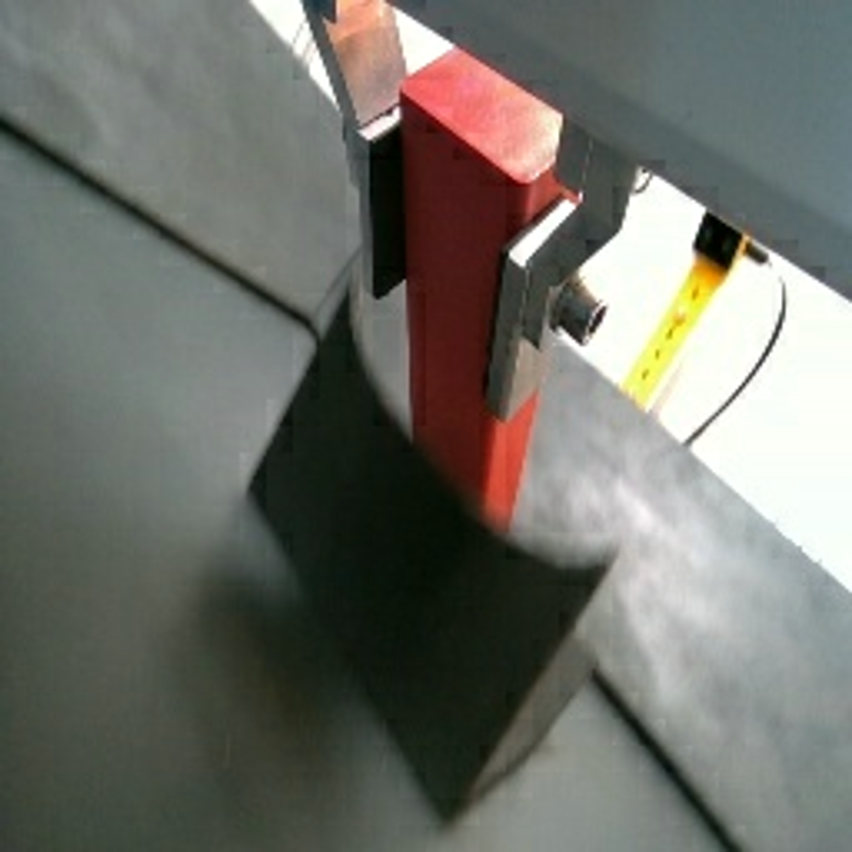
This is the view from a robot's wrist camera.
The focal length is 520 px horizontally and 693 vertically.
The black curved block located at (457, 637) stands 60 millimetres high.
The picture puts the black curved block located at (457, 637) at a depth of 155 millimetres.
